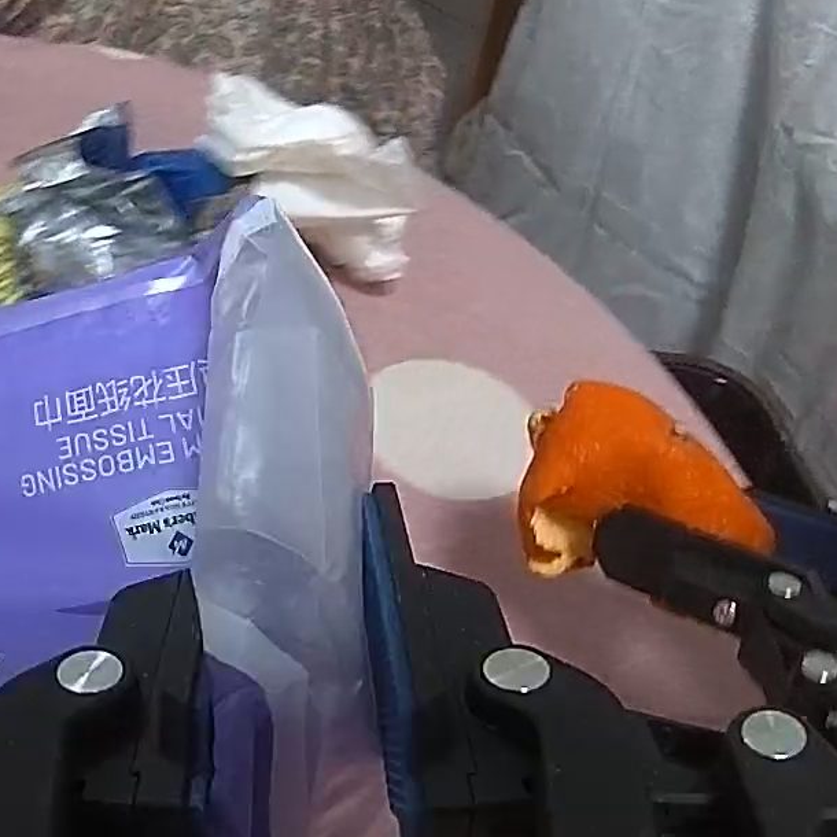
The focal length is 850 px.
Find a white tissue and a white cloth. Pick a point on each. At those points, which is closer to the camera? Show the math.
White tissue: at (343, 191), depth ≈ 32.2 cm
White cloth: at (823, 161), depth ≈ 52.6 cm
Depths: 32.2 < 52.6
Answer: white tissue
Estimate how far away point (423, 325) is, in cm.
33.7
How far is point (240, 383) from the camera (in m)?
0.11
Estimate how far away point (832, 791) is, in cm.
5.4
